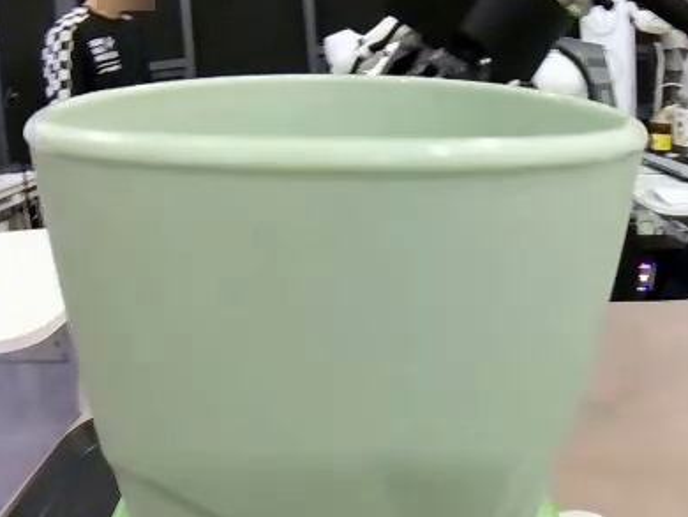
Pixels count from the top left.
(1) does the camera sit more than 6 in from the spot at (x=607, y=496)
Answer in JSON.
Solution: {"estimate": true}
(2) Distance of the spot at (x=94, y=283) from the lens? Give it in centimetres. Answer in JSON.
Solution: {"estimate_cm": 6.6}
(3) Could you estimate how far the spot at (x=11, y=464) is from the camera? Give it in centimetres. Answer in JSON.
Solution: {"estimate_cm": 179.9}
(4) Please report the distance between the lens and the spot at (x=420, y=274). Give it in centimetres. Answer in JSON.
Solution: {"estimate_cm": 5.8}
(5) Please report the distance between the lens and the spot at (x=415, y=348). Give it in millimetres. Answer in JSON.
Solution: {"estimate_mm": 62}
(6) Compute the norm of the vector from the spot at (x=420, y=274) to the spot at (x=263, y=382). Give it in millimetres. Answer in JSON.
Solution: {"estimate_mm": 19}
